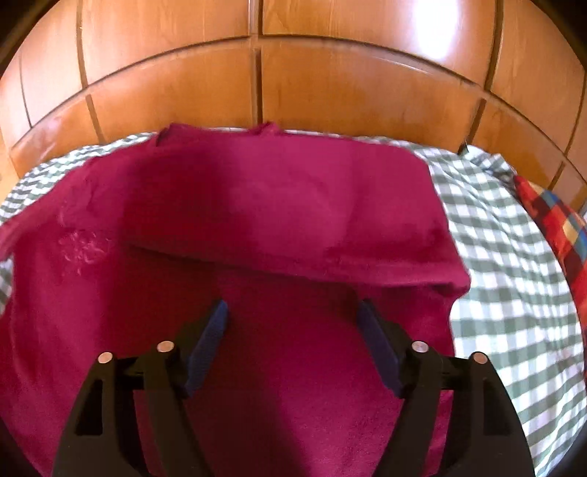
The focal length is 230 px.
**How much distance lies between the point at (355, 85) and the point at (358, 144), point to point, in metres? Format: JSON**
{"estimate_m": 0.178}

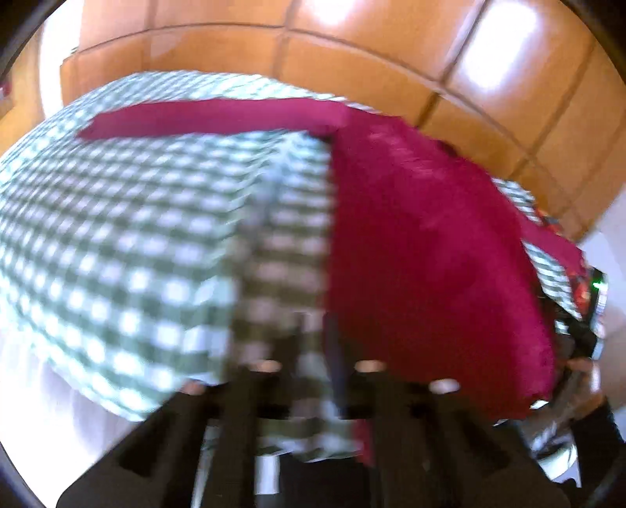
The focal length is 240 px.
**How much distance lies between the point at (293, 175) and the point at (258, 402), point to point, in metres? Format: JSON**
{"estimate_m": 0.201}

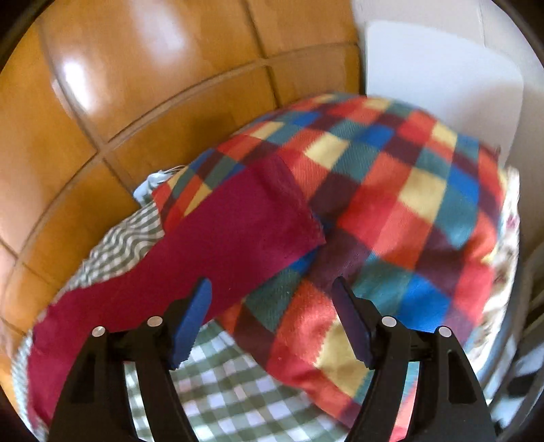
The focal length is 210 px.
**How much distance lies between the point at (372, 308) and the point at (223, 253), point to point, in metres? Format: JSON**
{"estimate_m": 0.125}

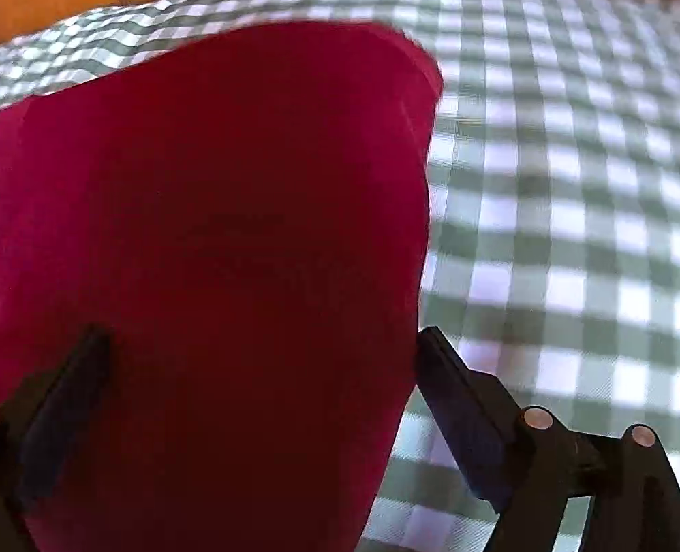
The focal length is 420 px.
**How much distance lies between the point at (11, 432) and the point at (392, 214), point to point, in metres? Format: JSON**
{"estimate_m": 0.116}

